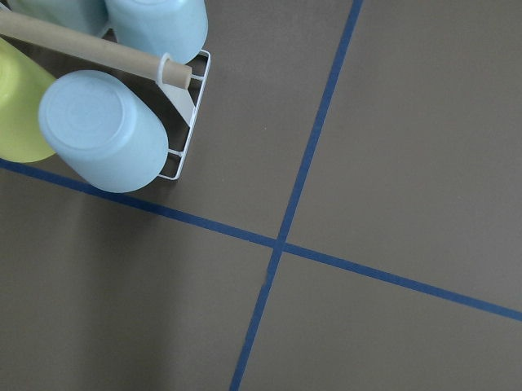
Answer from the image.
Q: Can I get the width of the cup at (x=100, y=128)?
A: Somewhere near 61 mm.
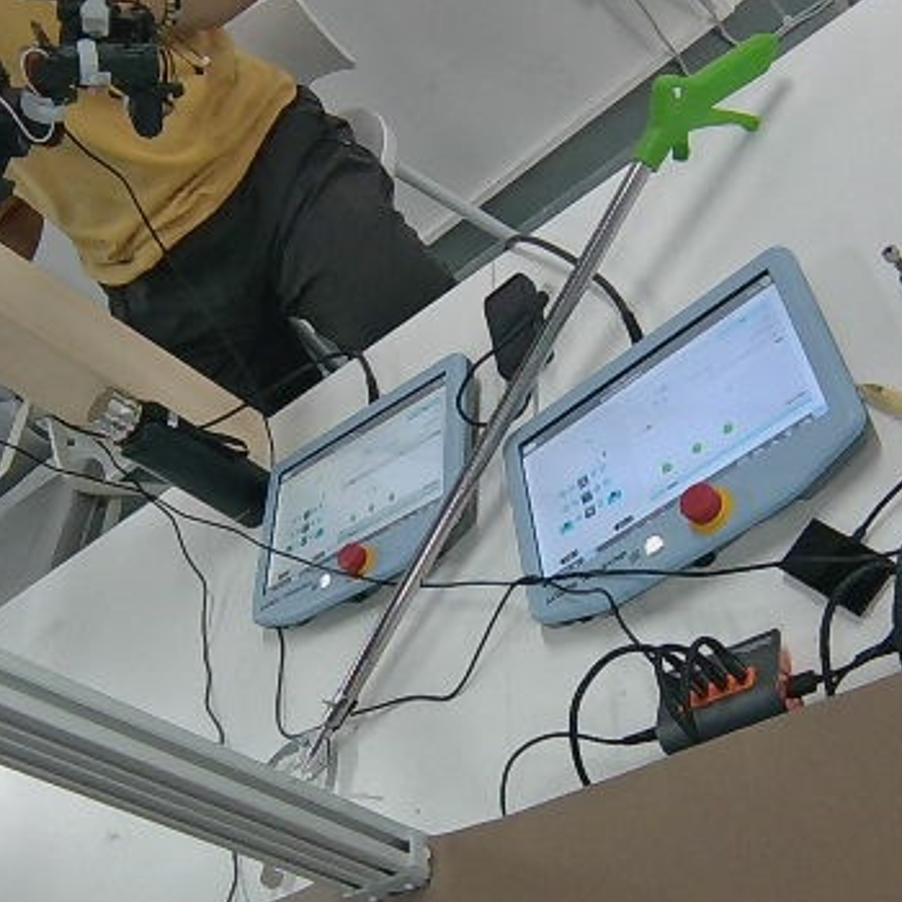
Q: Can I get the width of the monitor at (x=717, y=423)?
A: Somewhere near 292 mm.
